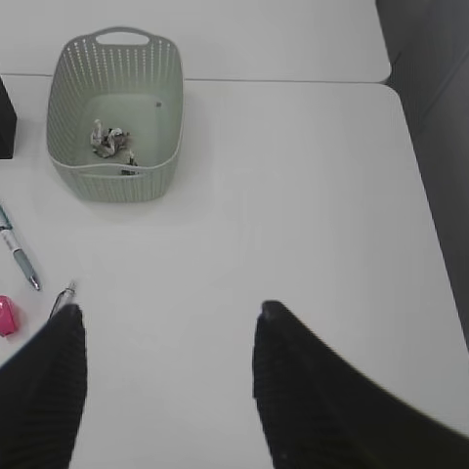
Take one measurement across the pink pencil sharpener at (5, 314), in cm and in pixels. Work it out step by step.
Physical size ≈ 4.0 cm
Endpoints: (5, 296), (5, 335)
Size in the image = 335 - 296 = 39 px
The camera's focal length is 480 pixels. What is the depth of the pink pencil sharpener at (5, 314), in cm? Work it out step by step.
Distance = focal length · physical size / size in the image = 480 · 4.0 / 39 = 49.2 cm
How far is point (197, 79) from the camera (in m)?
0.701
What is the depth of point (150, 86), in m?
0.672
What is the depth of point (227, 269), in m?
0.557
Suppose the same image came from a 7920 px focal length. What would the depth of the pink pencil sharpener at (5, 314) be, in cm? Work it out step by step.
Distance = focal length · physical size / size in the image = 7920 · 4.0 / 39 = 812.3 cm
